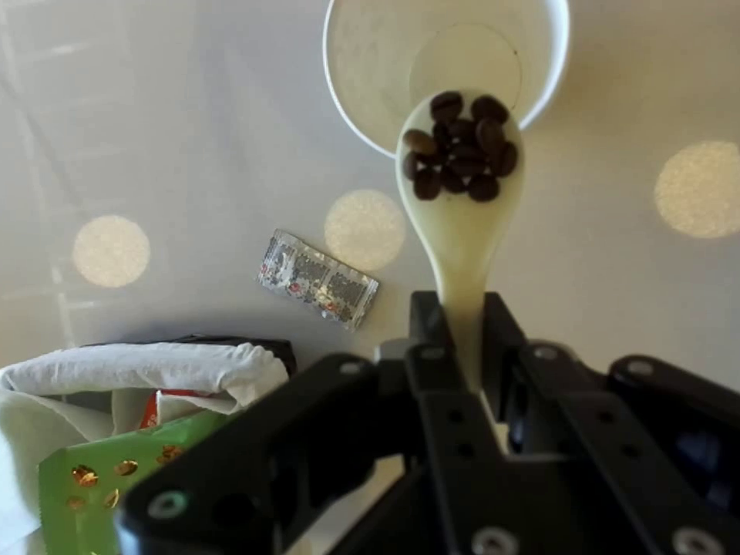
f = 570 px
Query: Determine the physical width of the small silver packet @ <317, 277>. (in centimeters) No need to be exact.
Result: I'd estimate 3 cm.
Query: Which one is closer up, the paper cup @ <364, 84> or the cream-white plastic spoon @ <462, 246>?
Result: The cream-white plastic spoon is nearer the lens.
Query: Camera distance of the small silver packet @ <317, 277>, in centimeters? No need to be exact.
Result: The camera is 35 cm from the small silver packet @ <317, 277>.
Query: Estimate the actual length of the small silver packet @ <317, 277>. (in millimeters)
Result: My estimate is 75 mm.
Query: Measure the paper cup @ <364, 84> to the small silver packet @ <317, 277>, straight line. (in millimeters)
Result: 143 mm or so.
